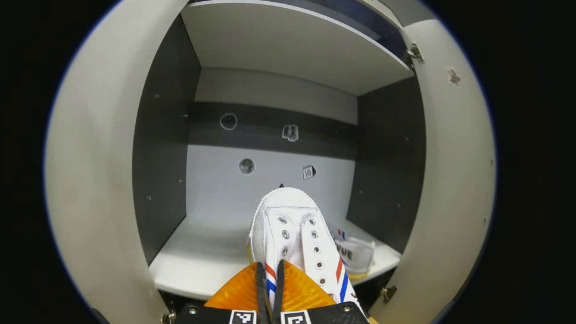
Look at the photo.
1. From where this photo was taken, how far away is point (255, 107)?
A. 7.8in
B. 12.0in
B
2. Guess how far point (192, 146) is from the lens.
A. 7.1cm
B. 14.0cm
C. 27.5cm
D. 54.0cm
C
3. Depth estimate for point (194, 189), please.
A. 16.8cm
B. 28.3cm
B
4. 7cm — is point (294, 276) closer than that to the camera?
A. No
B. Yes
A
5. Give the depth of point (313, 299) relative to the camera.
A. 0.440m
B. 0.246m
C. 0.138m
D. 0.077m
D
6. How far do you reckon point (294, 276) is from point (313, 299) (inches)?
1.0in.
